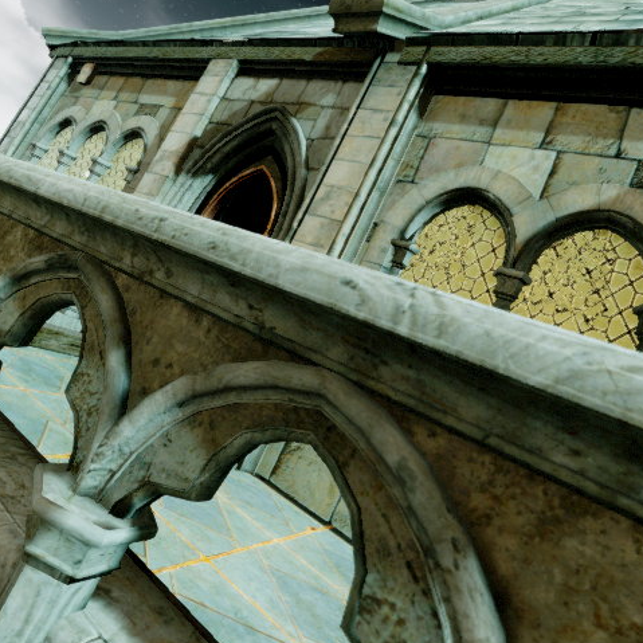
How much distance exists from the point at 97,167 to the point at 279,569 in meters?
6.08

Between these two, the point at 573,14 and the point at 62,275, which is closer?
the point at 62,275

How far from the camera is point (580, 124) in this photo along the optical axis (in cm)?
310

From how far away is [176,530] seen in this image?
233 centimetres

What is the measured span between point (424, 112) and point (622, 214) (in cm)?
197

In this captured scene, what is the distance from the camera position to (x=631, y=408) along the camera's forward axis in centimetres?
52

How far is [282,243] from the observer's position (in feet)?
2.98

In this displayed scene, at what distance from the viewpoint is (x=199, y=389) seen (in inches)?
39.9

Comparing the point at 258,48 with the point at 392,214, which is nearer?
the point at 392,214

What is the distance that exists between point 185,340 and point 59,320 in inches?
173

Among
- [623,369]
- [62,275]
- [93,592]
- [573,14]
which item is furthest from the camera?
[573,14]

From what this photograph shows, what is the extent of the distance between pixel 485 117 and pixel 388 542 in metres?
3.76

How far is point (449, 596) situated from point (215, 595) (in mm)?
1612

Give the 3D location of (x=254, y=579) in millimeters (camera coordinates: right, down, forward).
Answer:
(-311, 1233, 2201)

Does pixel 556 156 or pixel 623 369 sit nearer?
pixel 623 369

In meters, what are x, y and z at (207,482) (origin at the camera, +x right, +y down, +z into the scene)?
(-0.24, 0.35, 0.99)

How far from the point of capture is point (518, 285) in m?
3.05

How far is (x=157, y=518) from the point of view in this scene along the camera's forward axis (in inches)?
93.3

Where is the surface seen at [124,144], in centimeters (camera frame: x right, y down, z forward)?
(-284, -260, 637)

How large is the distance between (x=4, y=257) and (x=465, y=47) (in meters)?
3.84

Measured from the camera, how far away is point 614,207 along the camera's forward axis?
111 inches

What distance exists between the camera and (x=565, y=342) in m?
0.57

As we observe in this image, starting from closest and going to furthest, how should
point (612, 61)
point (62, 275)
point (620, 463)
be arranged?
1. point (620, 463)
2. point (62, 275)
3. point (612, 61)
